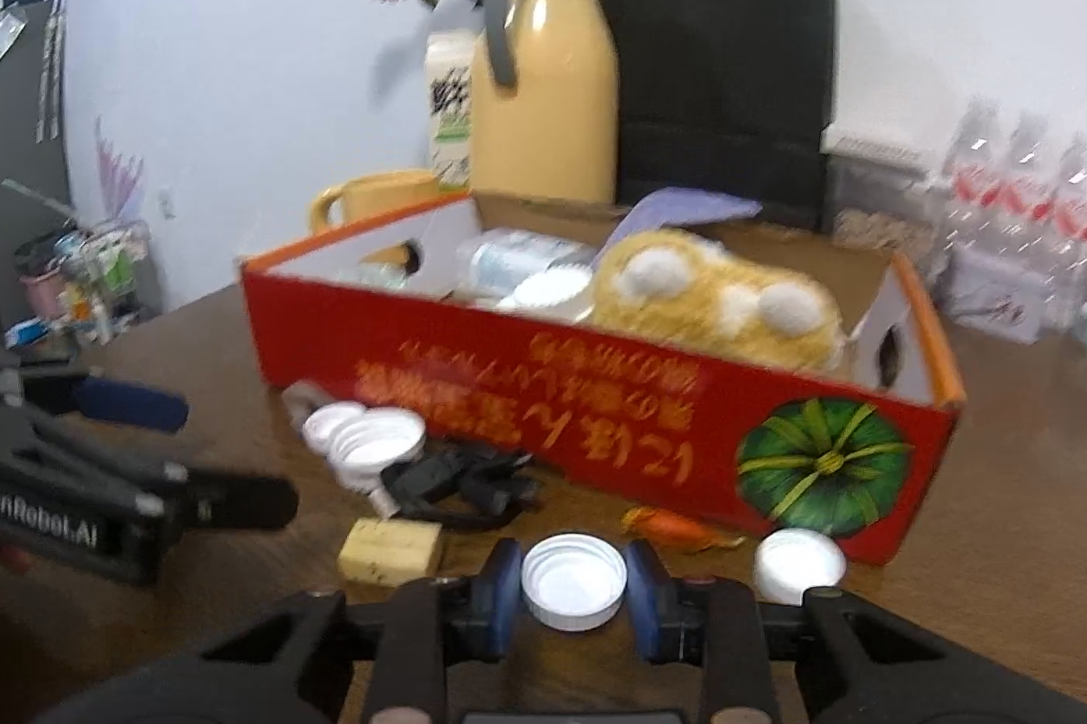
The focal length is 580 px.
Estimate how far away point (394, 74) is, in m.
0.772
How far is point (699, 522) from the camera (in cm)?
21.3
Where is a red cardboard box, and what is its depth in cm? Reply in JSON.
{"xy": [573, 399], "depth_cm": 21.0}
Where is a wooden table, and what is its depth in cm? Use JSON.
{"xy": [1040, 556], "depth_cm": 19.0}
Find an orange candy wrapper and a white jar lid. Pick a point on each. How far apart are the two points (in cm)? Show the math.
Orange candy wrapper: at (674, 524), depth: about 20.1 cm
White jar lid: at (573, 589), depth: about 12.6 cm
Offset in the image plane: about 3.6 cm
Depth offset = 20.1 - 12.6 = 7.5 cm
Distance = sqrt(offset in the image plane^2 + depth offset^2) = sqrt(3.6^2 + 7.5^2) = 8.3 cm
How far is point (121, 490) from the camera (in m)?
0.099
